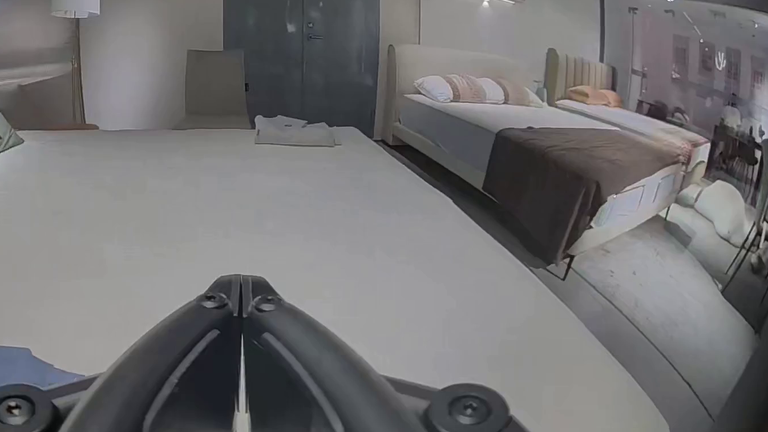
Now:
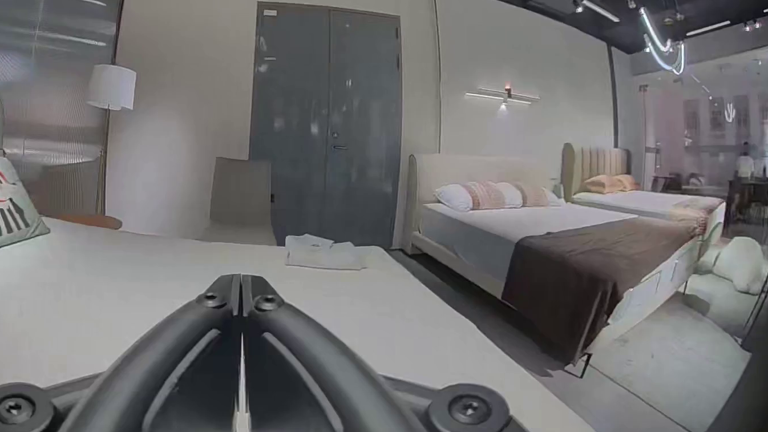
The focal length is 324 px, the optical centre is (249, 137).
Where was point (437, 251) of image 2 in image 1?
[417, 141]
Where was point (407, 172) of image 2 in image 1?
[386, 62]
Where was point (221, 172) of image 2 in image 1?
[193, 65]
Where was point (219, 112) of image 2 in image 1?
[190, 8]
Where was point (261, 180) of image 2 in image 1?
[234, 70]
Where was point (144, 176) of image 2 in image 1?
[120, 82]
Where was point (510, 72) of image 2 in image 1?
out of view
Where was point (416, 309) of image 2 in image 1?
[388, 182]
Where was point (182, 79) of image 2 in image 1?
out of view
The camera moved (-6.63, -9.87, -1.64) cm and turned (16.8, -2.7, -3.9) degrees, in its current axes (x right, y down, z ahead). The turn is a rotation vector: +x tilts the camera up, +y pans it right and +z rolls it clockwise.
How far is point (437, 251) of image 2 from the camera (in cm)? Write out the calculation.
Same point in image 1: (417, 141)
Lens distortion: too large to triangulate
Depth by eye ≈ 221.5 cm
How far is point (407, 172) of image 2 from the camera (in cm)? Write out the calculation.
Same point in image 1: (386, 62)
Lens distortion: too large to triangulate
Depth by eye ≈ 289.8 cm
